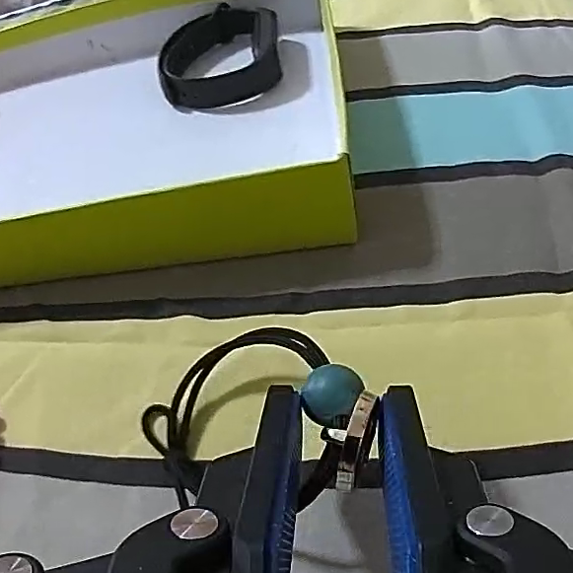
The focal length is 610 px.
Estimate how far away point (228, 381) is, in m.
0.16
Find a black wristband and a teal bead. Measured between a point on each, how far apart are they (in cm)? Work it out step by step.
Black wristband: pixel (220, 26), depth ≈ 26.8 cm
Teal bead: pixel (329, 394), depth ≈ 12.0 cm
Gap across the image ≈ 14.5 cm
Depth gap = 26.8 - 12.0 = 14.8 cm
Straight-line distance = sqrt(gap across the image^2 + depth gap^2) = sqrt(14.5^2 + 14.8^2) = 20.7 cm
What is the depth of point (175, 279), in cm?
18.3
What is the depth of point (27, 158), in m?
0.23
